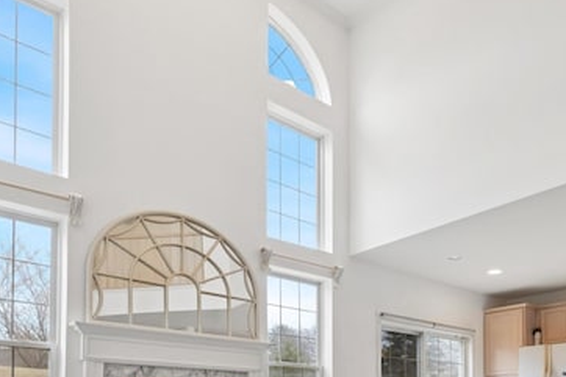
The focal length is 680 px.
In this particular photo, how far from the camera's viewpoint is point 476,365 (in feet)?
30.6

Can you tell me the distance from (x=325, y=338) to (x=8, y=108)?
3.88 meters

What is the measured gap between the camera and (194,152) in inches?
254

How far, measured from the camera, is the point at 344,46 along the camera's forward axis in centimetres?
826

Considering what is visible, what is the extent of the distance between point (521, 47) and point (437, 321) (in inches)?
167

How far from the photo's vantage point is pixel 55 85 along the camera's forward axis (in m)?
5.75

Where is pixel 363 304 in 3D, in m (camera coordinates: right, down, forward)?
(0.94, 1.34, 7.81)

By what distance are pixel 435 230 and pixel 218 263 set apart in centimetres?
214

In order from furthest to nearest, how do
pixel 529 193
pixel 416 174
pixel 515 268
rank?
pixel 515 268 > pixel 416 174 > pixel 529 193

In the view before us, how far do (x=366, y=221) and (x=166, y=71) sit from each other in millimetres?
2700

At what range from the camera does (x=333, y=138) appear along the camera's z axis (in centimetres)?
785

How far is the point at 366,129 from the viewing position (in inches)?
305

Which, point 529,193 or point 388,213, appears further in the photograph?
point 388,213

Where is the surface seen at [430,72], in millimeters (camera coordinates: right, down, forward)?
(1509, -1178, 6910)

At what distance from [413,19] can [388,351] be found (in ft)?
12.8

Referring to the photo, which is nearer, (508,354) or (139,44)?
(139,44)

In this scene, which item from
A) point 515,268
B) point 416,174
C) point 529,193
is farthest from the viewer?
point 515,268

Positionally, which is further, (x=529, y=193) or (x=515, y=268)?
(x=515, y=268)

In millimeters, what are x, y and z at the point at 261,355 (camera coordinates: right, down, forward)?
(-198, 1599, 6480)

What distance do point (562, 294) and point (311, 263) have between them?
4.19 meters

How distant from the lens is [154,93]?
20.5ft

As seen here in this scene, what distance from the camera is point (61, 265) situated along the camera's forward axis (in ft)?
17.8

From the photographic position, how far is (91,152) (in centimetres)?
572
